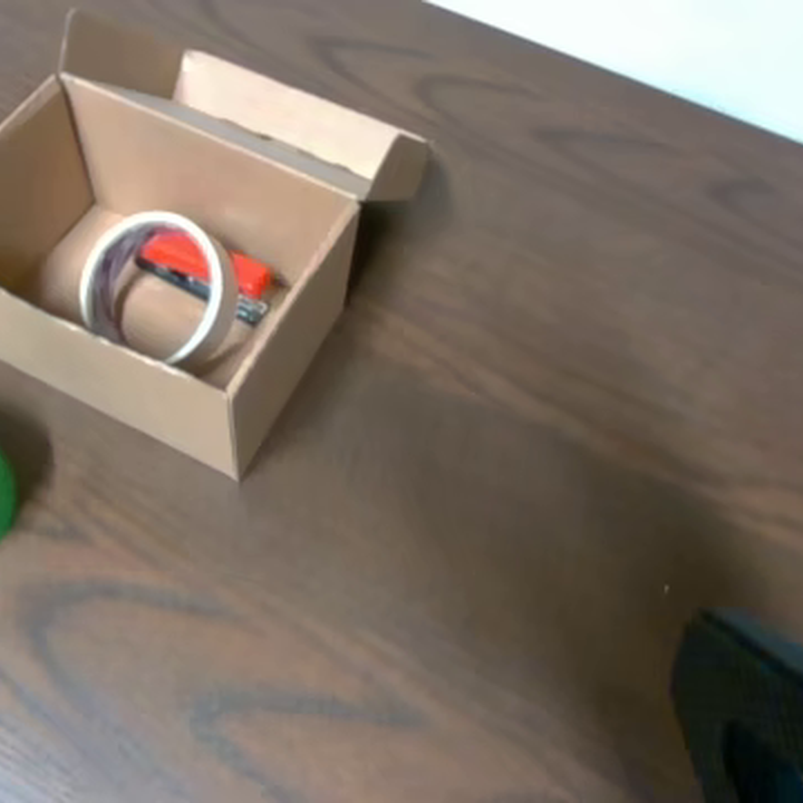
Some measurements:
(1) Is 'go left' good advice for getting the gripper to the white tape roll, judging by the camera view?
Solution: yes
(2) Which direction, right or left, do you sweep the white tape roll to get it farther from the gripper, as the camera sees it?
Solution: left
